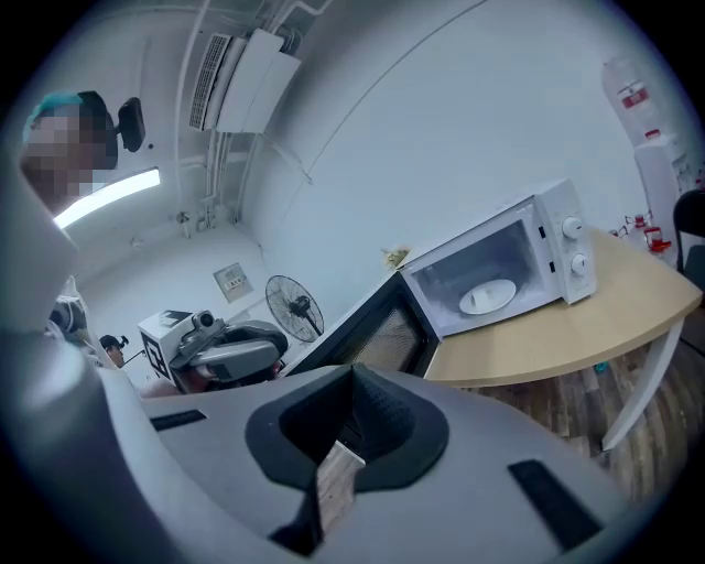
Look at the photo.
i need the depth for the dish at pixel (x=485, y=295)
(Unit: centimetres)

36.7 cm.

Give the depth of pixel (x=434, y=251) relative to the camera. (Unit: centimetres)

34.6 cm.

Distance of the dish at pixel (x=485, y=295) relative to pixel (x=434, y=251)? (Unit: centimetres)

19.3 cm.

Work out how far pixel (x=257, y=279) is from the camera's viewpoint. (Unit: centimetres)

269.3 cm.

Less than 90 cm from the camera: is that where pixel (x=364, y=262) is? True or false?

False.

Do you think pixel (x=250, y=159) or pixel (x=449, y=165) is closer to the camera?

Pixel (x=449, y=165).

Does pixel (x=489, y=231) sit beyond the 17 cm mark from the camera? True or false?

True.

